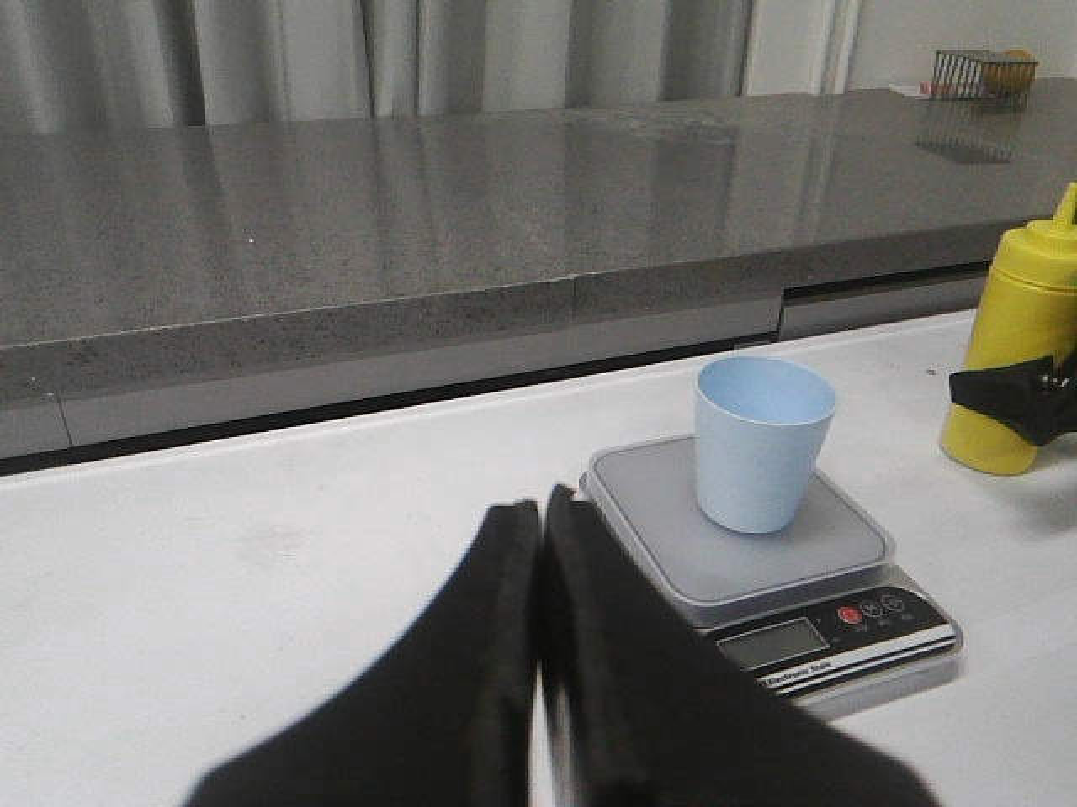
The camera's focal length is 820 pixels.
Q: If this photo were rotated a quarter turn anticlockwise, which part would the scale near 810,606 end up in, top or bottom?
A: Top.
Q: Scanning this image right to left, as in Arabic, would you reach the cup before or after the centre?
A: Before.
